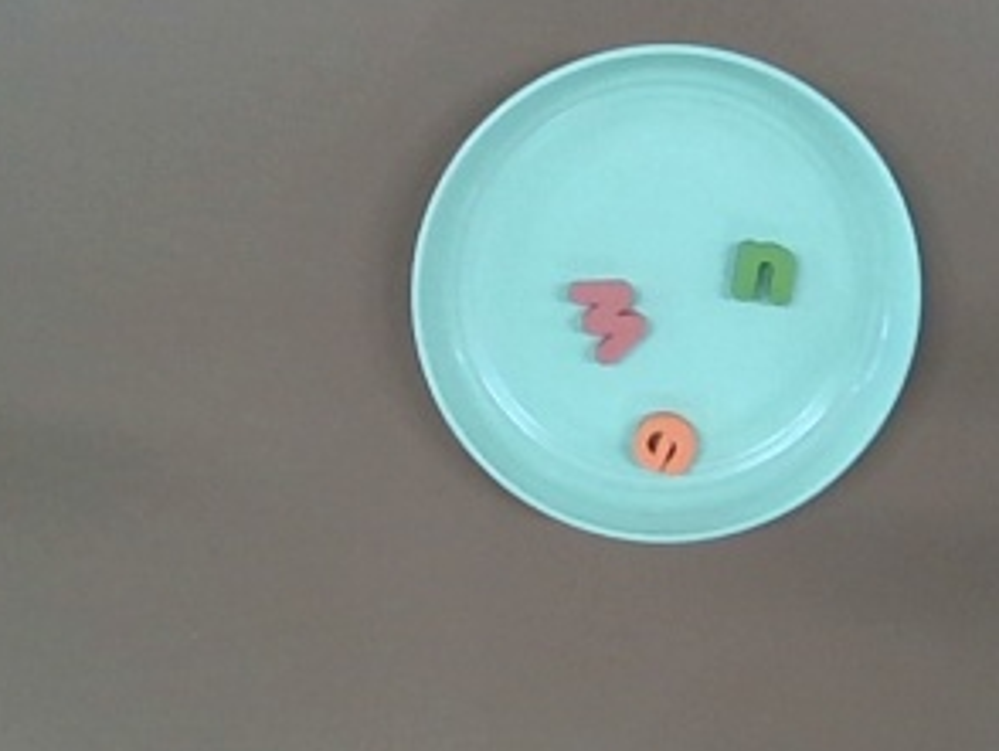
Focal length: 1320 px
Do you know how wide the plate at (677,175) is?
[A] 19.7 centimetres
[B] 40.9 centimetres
[A] 19.7 centimetres
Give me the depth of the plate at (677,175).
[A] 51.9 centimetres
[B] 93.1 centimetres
[A] 51.9 centimetres
